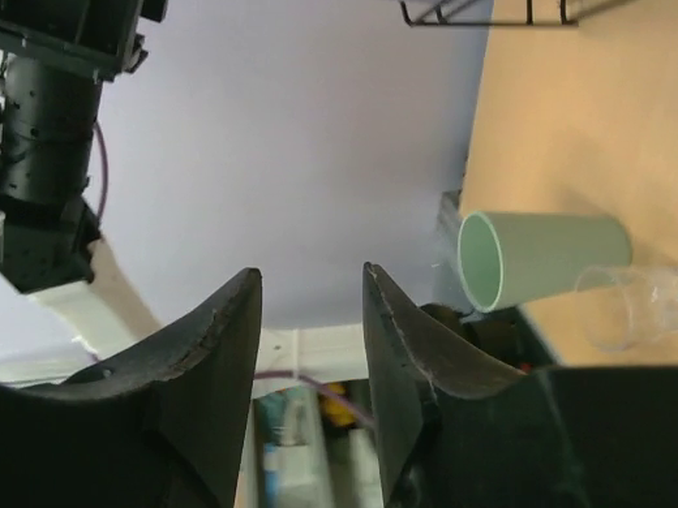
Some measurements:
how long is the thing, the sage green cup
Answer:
0.143m
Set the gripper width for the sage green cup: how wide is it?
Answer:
0.068m
